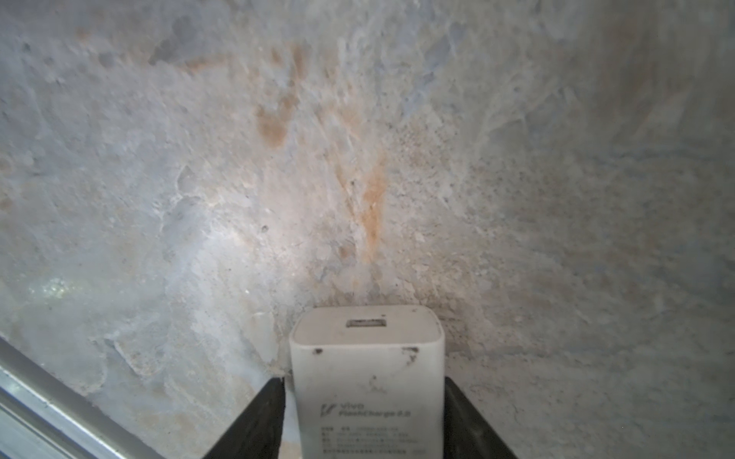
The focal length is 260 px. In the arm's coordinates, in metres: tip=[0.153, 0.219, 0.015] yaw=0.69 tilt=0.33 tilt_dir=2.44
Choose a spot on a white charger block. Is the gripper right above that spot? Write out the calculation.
White charger block: at (366, 377)
Spot straight below the gripper: (358, 390)
Error right in the image: about 0.003 m
Error up in the image: about 0.018 m
Image right, in the arm's axes = (cos(yaw), sin(yaw)) = (cos(0.69), sin(0.69)) = (0.771, 0.637)
Image up, in the arm's axes = (-sin(yaw), cos(yaw)) = (-0.637, 0.771)
Move = error right * image right + error up * image up = 0.003 * (0.771, 0.637) + 0.018 * (-0.637, 0.771) = (-0.009, 0.016) m
New position = tip + move = (0.153, 0.219) + (-0.009, 0.016) = (0.144, 0.235) m
Distance to move = sqrt((-0.009)^2 + 0.016^2) = 0.018 m
Lined up (within 0.02 m)? 0.018 < 0.02, so yes
